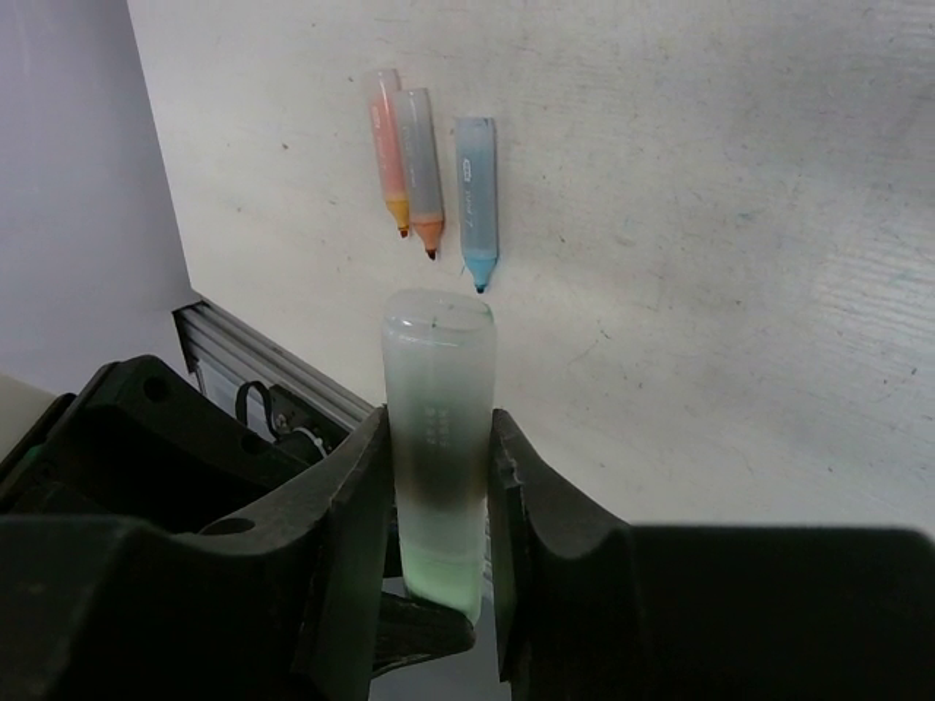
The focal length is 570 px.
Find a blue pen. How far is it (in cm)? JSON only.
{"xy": [475, 138], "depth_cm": 31.9}
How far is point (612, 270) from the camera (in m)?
0.298
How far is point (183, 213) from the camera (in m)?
0.643
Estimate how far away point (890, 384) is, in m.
0.230
